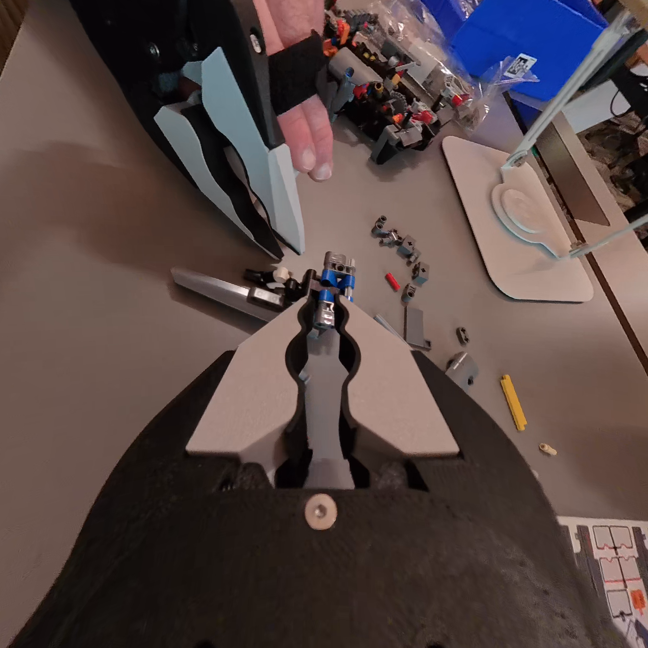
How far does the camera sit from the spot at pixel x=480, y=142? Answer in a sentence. The spot at pixel x=480, y=142 has a depth from the camera of 37.2 cm.
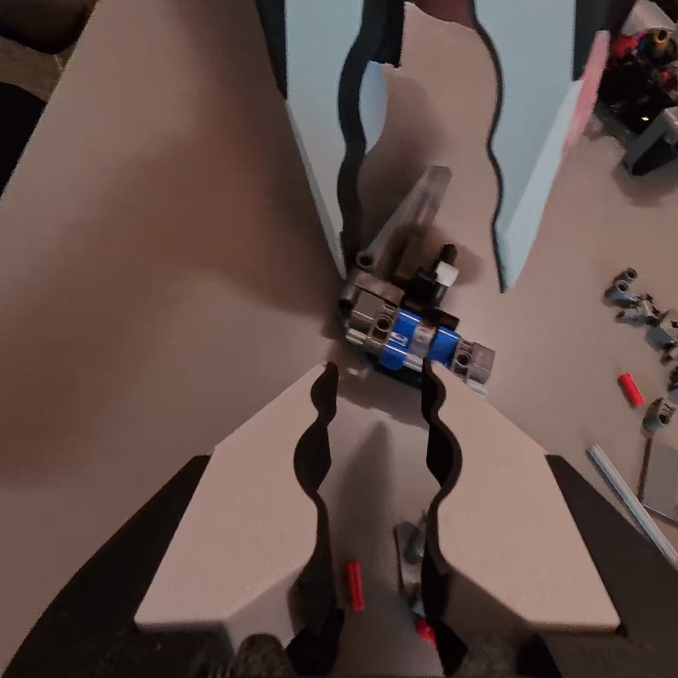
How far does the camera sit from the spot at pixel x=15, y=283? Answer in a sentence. The spot at pixel x=15, y=283 has a depth from the camera of 17.4 cm.
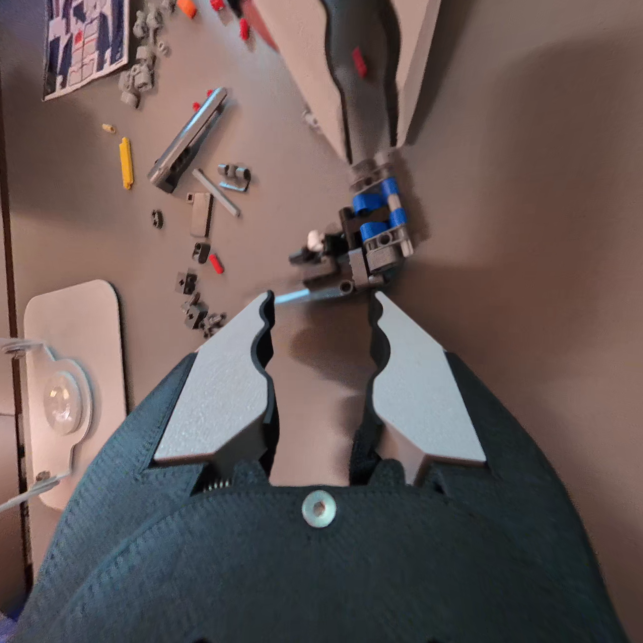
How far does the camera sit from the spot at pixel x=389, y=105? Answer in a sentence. The spot at pixel x=389, y=105 has a depth from the camera of 11.9 cm.
